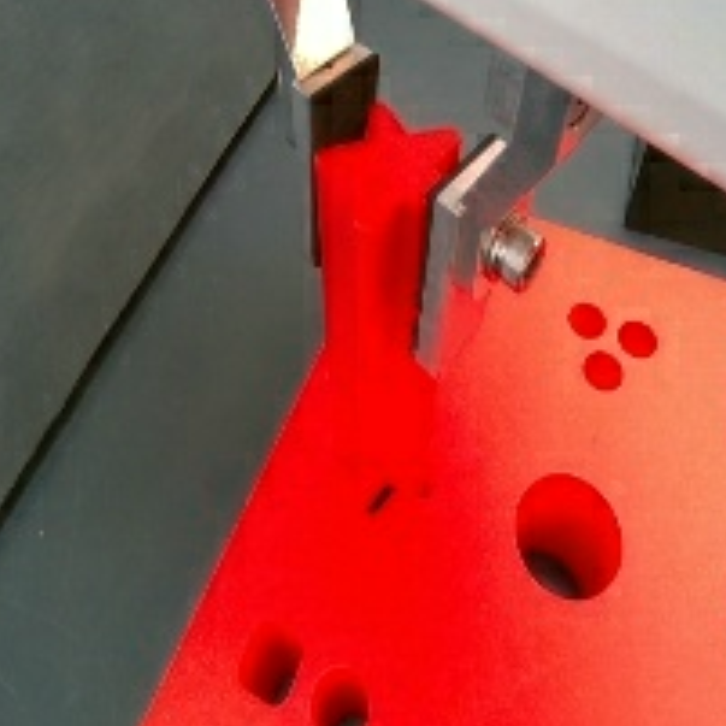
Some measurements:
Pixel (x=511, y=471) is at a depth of 20.4 cm.
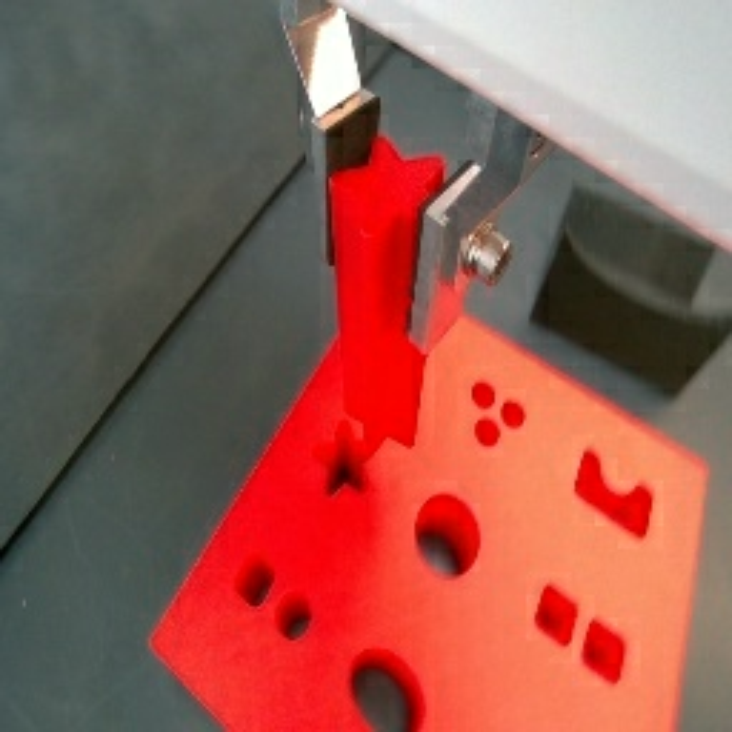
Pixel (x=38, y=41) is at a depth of 29.9 cm.
